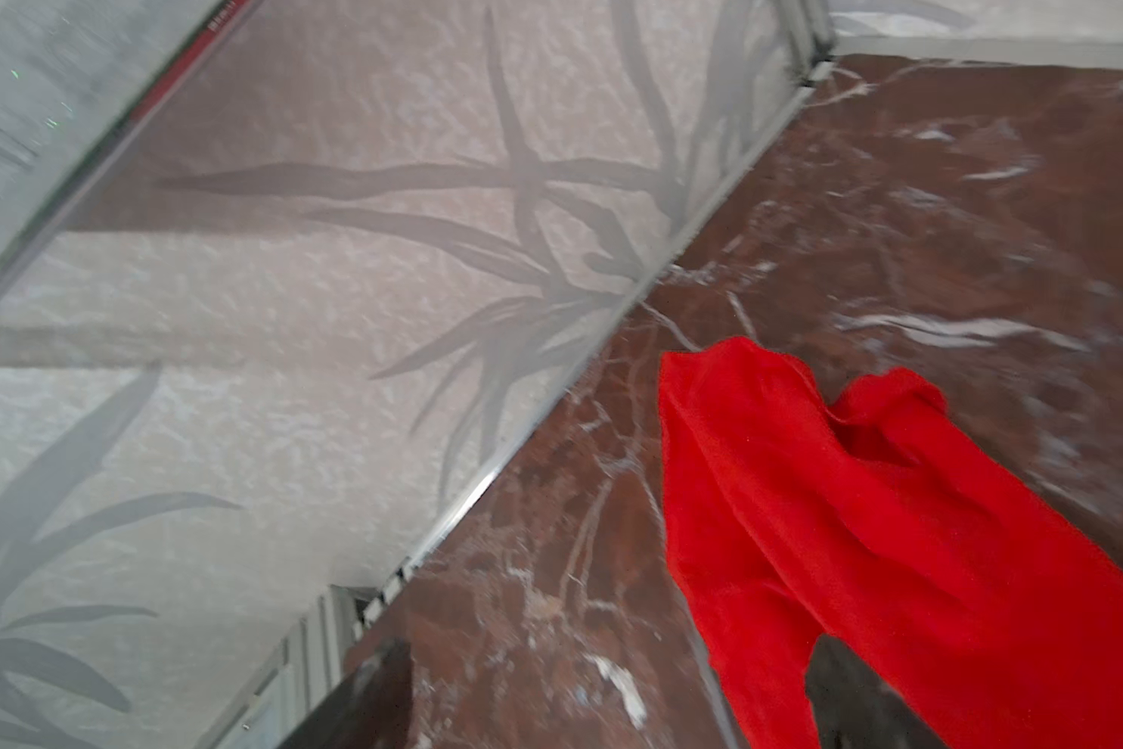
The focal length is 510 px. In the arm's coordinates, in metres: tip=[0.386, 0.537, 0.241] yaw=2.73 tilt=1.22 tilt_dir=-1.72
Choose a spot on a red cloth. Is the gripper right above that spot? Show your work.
Red cloth: at (846, 523)
Where the gripper would land: (872, 740)
Gap right in the picture ≈ 0.021 m (measured parallel to the ground, though from here the point appears left of the landing spot)
Gap up in the picture ≈ 0.084 m
Picture right, in the arm's axes = (cos(yaw), sin(yaw)) = (cos(2.73), sin(2.73)) = (-0.916, 0.400)
Picture up, in the arm's axes = (-sin(yaw), cos(yaw)) = (-0.400, -0.916)
Move = gap right × picture right + gap up × picture up = 0.021 × (-0.916, 0.400) + 0.084 × (-0.400, -0.916) = (-0.053, -0.069) m
New position = tip + move = (0.386, 0.537) + (-0.053, -0.069) = (0.333, 0.468) m
Length of the move = √((-0.053)² + (-0.069)²) = 0.087 m
Lined up (within 0.02 m)? 0.087 ≥ 0.02, so no
